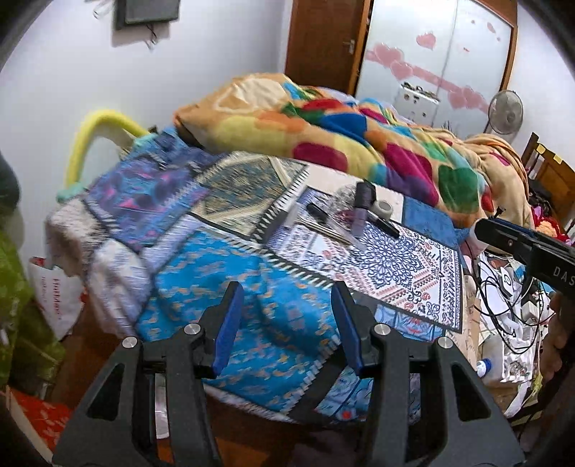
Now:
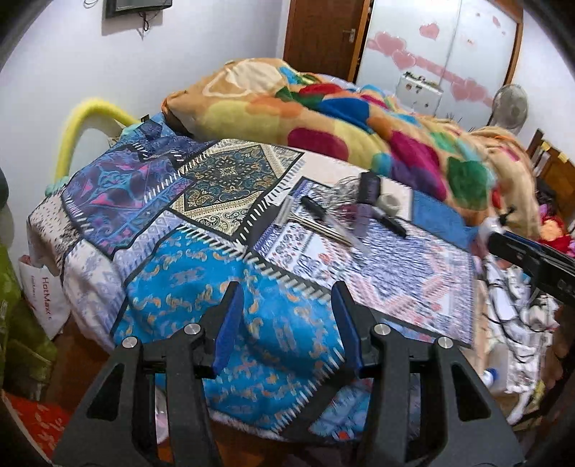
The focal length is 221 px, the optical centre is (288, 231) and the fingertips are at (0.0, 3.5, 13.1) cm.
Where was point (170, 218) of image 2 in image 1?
[192, 221]
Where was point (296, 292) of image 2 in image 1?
[304, 281]
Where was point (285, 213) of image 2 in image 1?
[292, 217]
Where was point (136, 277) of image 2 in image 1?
[163, 270]
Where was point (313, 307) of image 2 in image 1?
[318, 294]
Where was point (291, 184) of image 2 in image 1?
[297, 192]
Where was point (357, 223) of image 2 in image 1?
[354, 225]
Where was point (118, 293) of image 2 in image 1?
[145, 285]
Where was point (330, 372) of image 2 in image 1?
[334, 349]
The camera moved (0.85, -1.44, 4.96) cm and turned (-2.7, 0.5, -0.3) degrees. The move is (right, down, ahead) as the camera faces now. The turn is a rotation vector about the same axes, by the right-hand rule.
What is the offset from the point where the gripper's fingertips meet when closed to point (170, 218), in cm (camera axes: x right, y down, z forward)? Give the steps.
Match in image 1: (192, 221)
Lens distortion: too large to triangulate
Depth by eye ≈ 27.9 cm
Right of the camera ≈ -16.5 cm
Down from the camera ≈ -1.9 cm
From the fingertips = (right, down, depth) − fingertips = (-16.5, -1.9, 27.9) − (0.0, 3.5, 13.1) = (-16.5, -5.4, 14.8) cm
Between the fingers? no
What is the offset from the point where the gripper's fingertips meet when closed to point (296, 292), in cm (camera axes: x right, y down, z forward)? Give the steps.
Match in image 1: (304, 281)
Lens distortion: small
Without the rotation = (304, 281) rotated by (2.7, -0.5, 0.3) degrees = (302, 270)
Shift in y = 270 − 292 = -22 px
Pixels from centre = 270 − 231 = 39 px
Depth = (focal length × move down − pixels from centre × move ahead) / shift = (221 × (-1.44) − 39 × 4.96) / (-22) = (-318.24 − 193.44) / (-22) = -511.68 / (-22) = 23.3 cm
Right of the camera ≈ 0.9 cm
Down from the camera ≈ 6.6 cm
From the fingertips = (right, down, depth) − fingertips = (0.9, 6.6, 23.3) − (0.0, 3.5, 13.1) = (0.9, 3.1, 10.2) cm
Between the fingers? no
